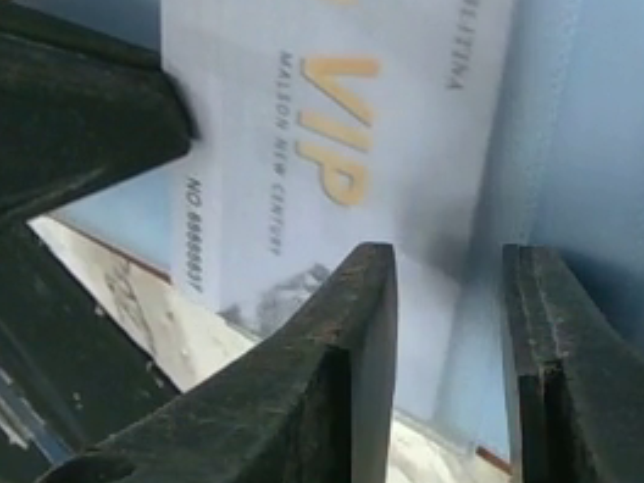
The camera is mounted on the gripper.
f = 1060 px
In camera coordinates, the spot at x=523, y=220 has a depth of 0.142 m.
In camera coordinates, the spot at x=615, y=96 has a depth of 0.124 m.
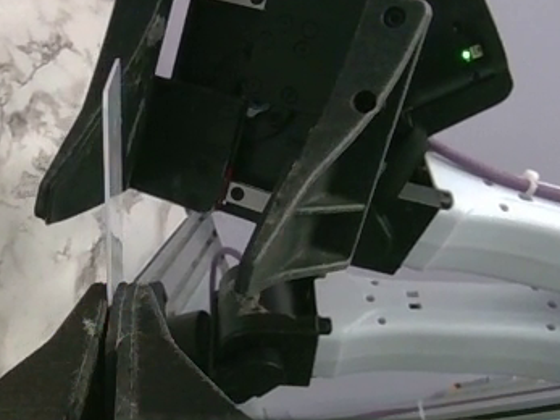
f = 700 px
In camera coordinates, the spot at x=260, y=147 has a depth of 0.293 m.
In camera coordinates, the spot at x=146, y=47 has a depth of 0.260 m.
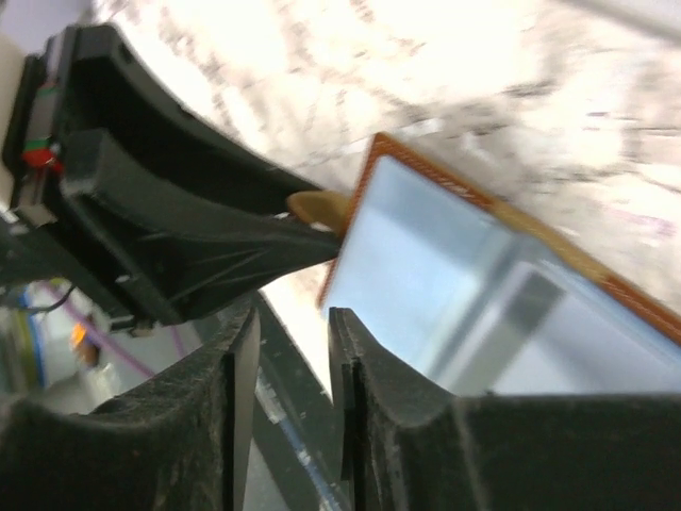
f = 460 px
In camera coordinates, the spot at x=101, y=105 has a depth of 0.162 m.
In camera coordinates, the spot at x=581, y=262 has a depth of 0.153 m.
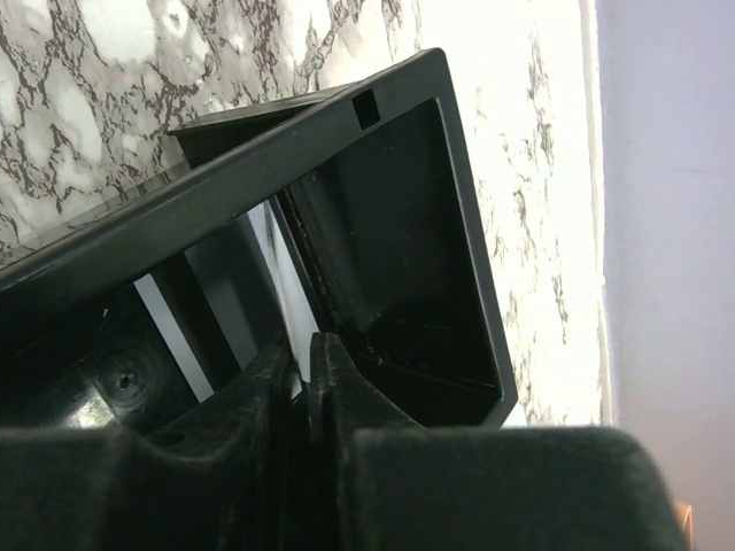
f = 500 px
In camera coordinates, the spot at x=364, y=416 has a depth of 0.083 m.
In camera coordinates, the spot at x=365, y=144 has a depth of 0.145 m.
